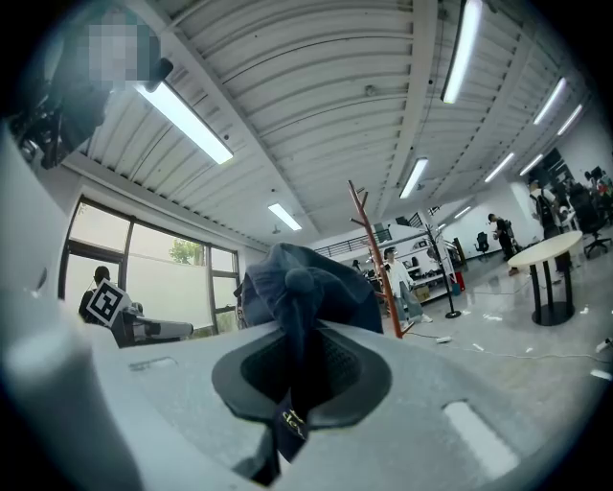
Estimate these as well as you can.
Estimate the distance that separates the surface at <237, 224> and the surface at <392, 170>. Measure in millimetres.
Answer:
Around 3444 millimetres, point to point.
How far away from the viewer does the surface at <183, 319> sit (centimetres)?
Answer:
203 centimetres from the camera.
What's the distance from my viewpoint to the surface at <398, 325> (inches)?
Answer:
It's 24 inches away.
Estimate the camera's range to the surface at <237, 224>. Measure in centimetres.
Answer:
The camera is 313 centimetres from the surface at <237, 224>.
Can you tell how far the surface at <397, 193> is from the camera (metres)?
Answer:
About 3.19 metres from the camera.
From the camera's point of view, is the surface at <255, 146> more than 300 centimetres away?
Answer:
no
